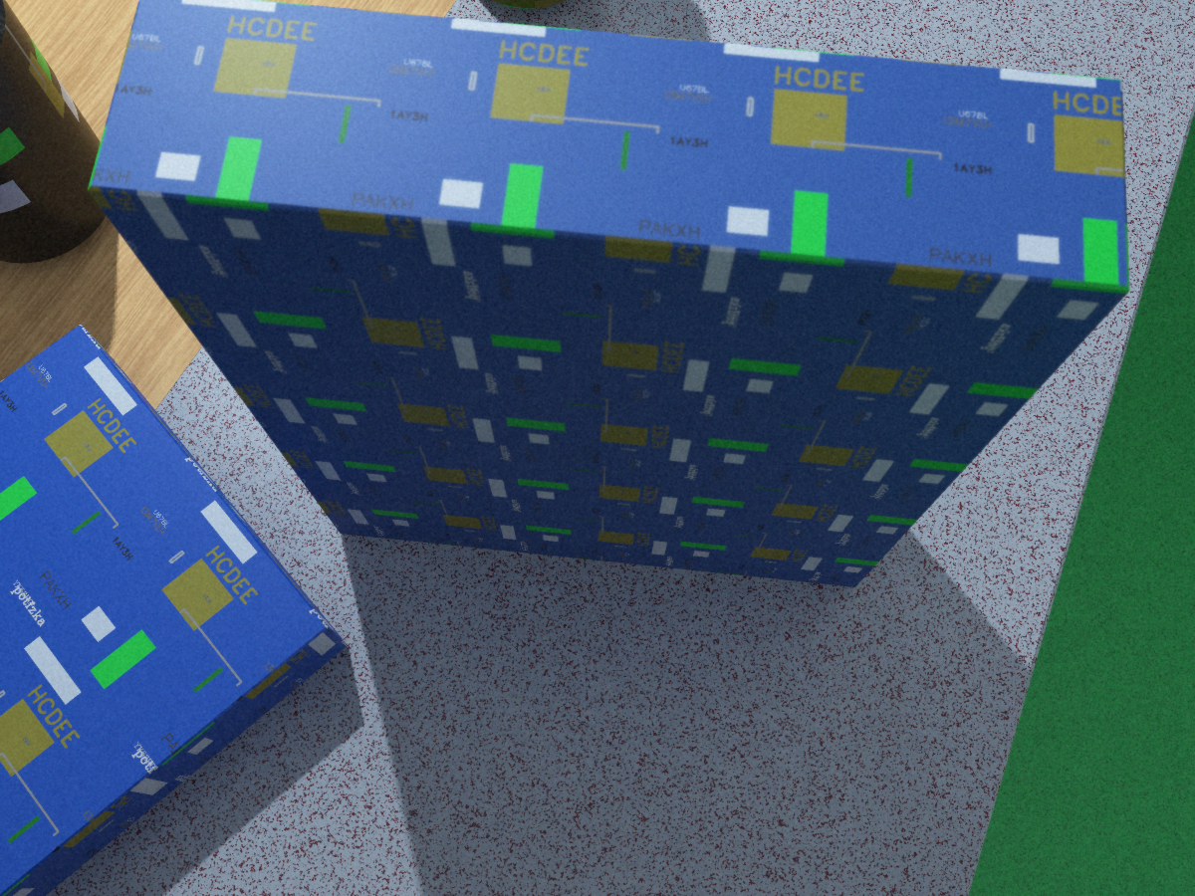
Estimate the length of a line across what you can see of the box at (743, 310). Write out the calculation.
True span ≈ 22.0 cm
Edge pixels: (136, 255), (1082, 341)
Apparent span = √((1082 - 136)² + (341 - 255)²) = 950 px
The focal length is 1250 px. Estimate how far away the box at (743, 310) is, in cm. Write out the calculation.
Depth = focal length · true span / apparent span = 1250 · 22.0 / 950 = 28.9 cm
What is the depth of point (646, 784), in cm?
50.3
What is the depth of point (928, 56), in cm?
61.6
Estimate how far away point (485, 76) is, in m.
0.275
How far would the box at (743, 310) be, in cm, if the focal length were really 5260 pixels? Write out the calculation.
Depth = focal length · true span / apparent span = 5260 · 22.0 / 950 = 121.8 cm
